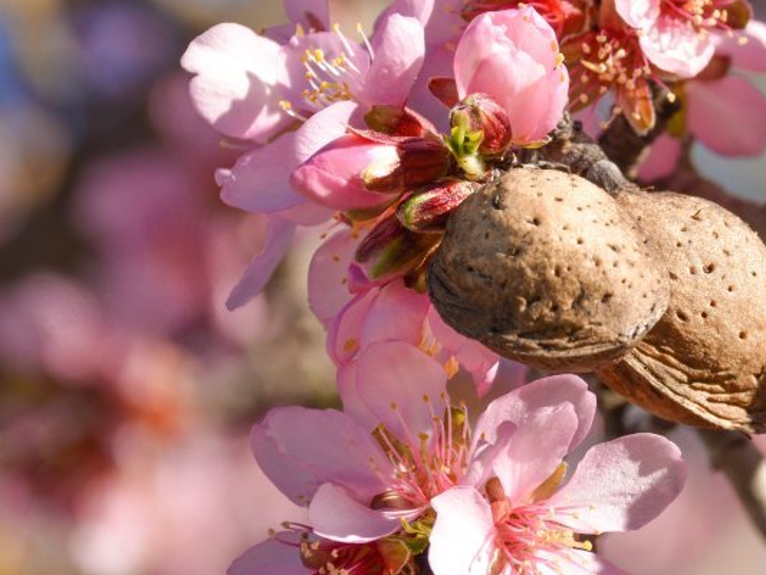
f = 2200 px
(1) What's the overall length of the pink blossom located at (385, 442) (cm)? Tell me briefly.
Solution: 3.6 centimeters.
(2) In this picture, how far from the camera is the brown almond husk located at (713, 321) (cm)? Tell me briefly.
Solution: The camera is 23.8 centimeters from the brown almond husk located at (713, 321).
